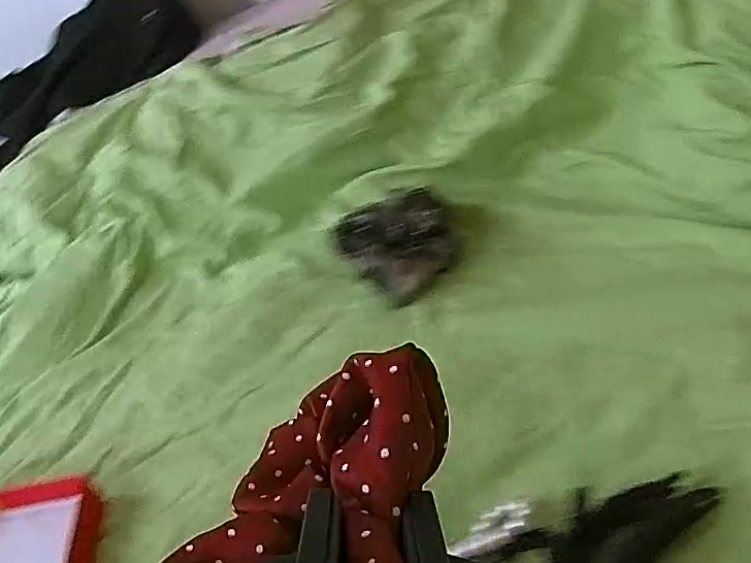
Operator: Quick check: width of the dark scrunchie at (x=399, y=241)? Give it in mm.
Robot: 85 mm.
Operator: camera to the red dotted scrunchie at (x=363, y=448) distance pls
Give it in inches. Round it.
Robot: 5 in.
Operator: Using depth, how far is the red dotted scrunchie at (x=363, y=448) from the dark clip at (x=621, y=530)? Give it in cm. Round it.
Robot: 20 cm.
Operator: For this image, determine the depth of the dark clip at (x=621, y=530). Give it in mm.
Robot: 271 mm.
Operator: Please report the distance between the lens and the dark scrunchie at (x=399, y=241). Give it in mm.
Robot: 465 mm.
